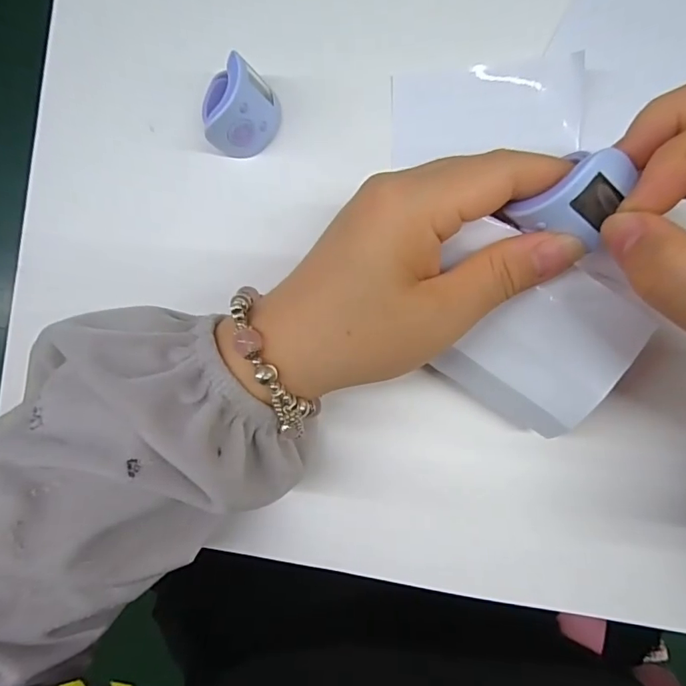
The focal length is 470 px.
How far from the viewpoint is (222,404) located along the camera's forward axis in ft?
0.544

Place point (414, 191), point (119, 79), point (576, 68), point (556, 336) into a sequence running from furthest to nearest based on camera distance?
point (119, 79) → point (576, 68) → point (556, 336) → point (414, 191)

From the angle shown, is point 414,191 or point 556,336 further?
point 556,336

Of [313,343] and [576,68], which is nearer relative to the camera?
[313,343]

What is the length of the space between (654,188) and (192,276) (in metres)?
0.245

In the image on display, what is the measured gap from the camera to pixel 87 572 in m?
0.173

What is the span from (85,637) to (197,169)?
0.250 m

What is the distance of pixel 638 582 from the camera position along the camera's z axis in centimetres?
21.7

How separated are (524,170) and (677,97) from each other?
0.051 meters

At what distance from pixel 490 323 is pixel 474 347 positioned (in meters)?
0.011

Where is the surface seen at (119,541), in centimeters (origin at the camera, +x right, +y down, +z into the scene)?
(-8.2, 7.3, 17.4)

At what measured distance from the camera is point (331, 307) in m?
0.161

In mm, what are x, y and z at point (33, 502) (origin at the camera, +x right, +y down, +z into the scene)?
(-110, 57, 168)

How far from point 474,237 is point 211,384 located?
11.0cm

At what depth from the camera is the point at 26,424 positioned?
17.5 centimetres

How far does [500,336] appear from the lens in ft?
0.619

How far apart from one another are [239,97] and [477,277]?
0.135 metres

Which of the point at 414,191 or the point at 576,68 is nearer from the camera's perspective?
the point at 414,191

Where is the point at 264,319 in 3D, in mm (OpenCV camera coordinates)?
(-29, -9, 175)

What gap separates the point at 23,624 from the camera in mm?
173

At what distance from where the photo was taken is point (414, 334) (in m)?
0.160

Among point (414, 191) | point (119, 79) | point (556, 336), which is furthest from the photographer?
point (119, 79)

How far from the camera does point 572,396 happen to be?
18.5 centimetres
